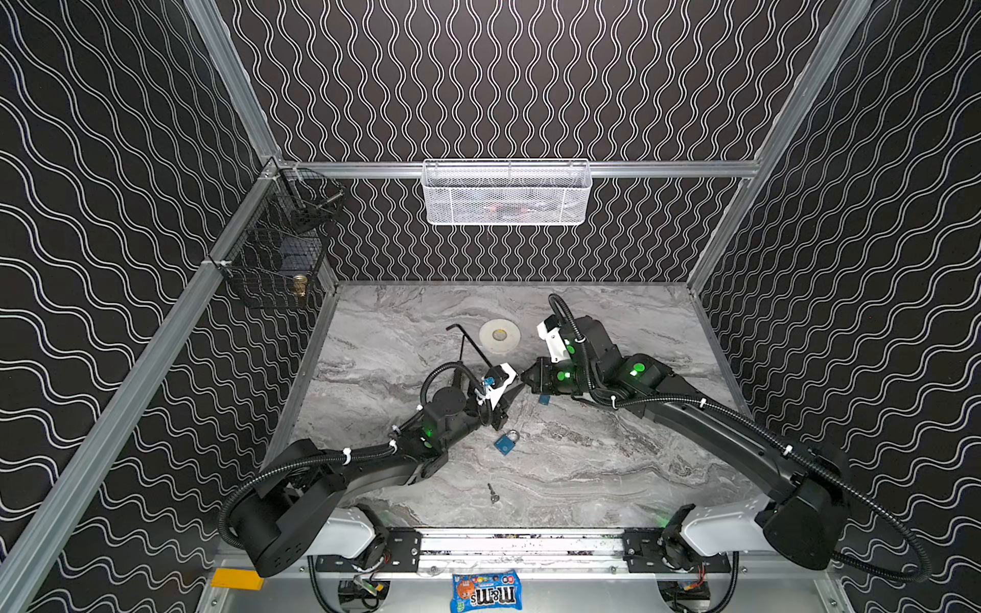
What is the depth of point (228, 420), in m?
0.79
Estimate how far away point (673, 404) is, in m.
0.50
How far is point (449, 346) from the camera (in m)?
1.07
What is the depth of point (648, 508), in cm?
81.5
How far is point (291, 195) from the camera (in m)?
0.98
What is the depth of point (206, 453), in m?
0.72
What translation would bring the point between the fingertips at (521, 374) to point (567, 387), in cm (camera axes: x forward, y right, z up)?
-12.0, 7.0, -0.7
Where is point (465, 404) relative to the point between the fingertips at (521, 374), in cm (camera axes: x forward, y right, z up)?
-13.4, -10.3, -3.3
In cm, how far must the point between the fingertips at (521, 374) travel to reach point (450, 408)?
19.3
